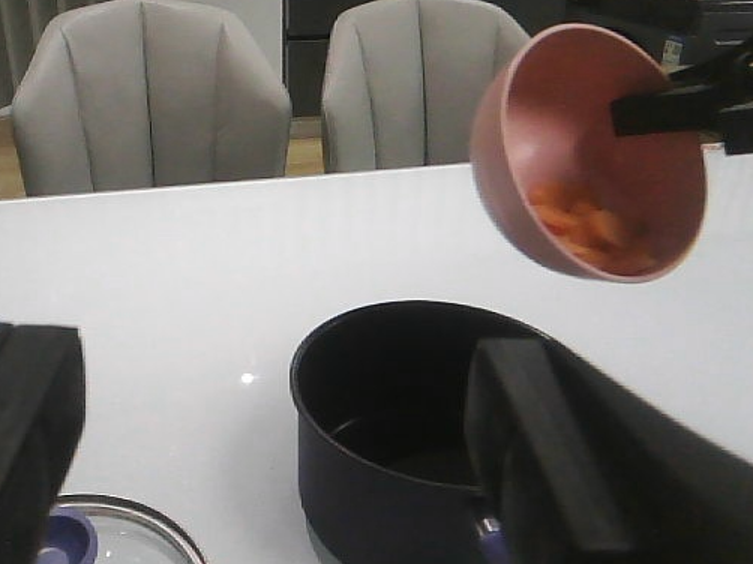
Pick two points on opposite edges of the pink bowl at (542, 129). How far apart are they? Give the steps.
Physical span ≈ 13.0 cm
Opposite edges: (526, 45), (647, 280)
Apparent span = √((647 - 526)² + (280 - 45)²) = 264 px
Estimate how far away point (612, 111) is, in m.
0.41
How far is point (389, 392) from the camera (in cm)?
50.2
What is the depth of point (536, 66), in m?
0.39
